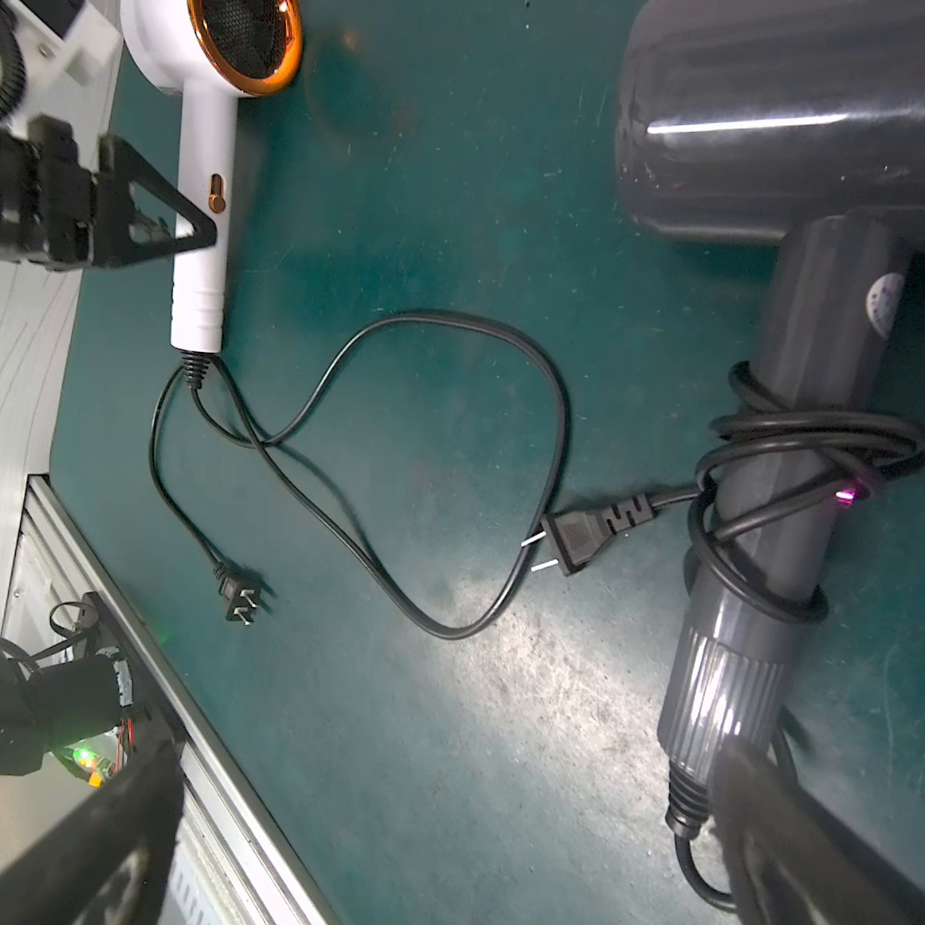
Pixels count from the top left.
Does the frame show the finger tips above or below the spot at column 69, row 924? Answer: above
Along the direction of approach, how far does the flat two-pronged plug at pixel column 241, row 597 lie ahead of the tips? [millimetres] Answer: approx. 235 mm
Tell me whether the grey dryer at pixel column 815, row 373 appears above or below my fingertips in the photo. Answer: above
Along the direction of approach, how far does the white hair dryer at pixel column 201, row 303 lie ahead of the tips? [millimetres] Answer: approx. 336 mm
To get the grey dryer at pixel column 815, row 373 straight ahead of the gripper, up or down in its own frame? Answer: up
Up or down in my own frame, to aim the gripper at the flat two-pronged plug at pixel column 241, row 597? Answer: down
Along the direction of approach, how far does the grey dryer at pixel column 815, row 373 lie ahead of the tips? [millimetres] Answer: approx. 87 mm
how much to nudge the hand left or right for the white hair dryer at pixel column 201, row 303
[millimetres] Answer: 178 mm to the left
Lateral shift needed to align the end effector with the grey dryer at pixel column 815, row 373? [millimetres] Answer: 106 mm to the right
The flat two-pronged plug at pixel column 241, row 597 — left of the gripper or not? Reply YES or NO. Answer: YES
